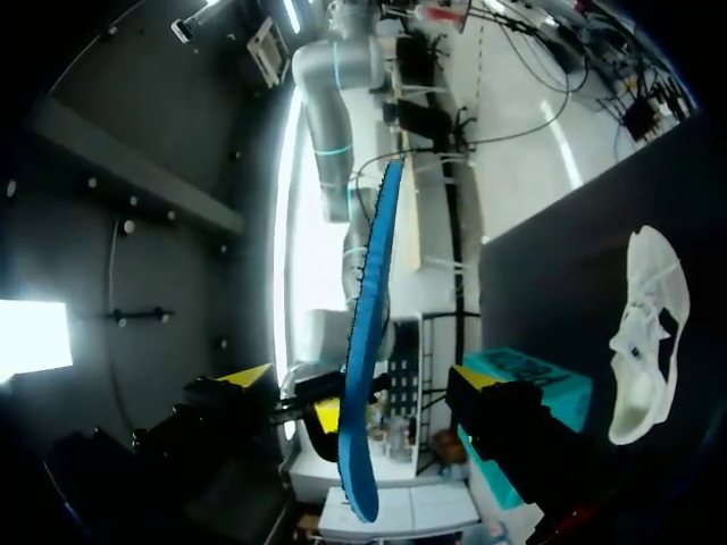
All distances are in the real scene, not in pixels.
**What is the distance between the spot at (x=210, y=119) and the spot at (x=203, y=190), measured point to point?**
roughly 1.04 m

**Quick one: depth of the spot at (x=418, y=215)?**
roughly 2.65 m

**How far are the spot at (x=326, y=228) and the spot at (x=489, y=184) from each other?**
roughly 2.15 m

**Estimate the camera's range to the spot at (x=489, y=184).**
roughly 2.10 m

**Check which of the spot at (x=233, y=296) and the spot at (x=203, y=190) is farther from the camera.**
the spot at (x=233, y=296)

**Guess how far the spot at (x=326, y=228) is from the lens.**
roughly 3.24 m

